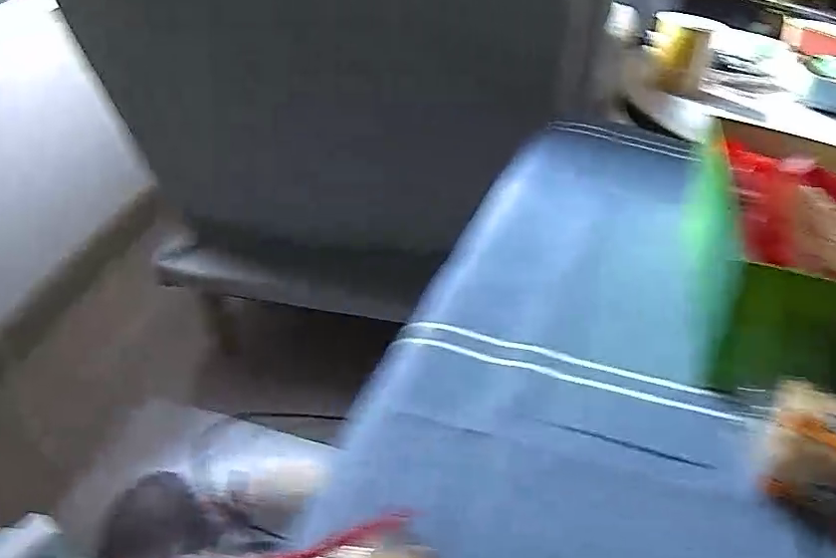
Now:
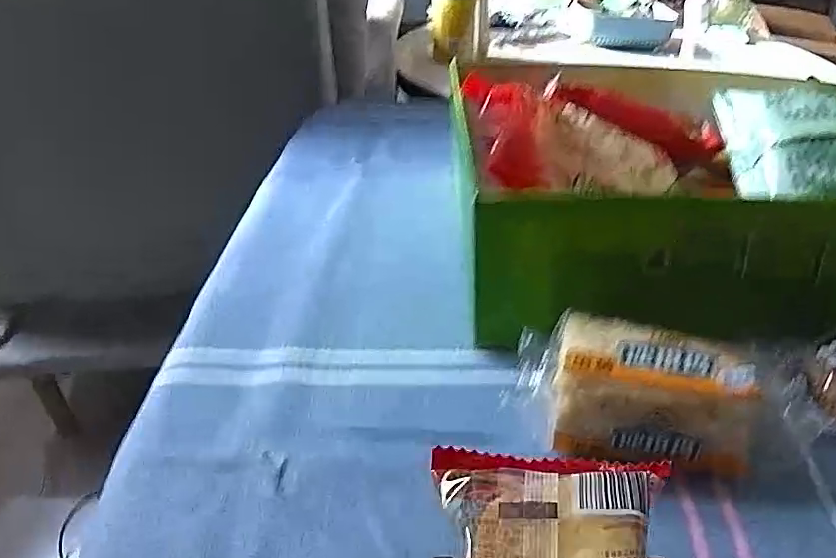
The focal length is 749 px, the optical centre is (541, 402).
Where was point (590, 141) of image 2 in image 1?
[825, 224]
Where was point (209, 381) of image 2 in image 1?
[457, 356]
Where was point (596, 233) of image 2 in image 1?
[821, 312]
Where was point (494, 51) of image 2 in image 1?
[710, 89]
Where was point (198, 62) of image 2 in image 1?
[450, 45]
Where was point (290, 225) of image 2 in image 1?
[535, 229]
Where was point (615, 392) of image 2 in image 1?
[819, 452]
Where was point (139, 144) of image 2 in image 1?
[373, 106]
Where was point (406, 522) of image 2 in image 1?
[625, 519]
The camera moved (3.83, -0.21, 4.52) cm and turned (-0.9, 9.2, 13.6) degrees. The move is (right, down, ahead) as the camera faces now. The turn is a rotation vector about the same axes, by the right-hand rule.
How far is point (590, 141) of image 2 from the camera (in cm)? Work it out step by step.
In image 1: (825, 224)
Lens distortion: too large to triangulate
Depth by eye ≈ 33.7 cm
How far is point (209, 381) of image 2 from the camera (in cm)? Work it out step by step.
In image 1: (457, 356)
Lens distortion: too large to triangulate
Depth by eye ≈ 27.8 cm
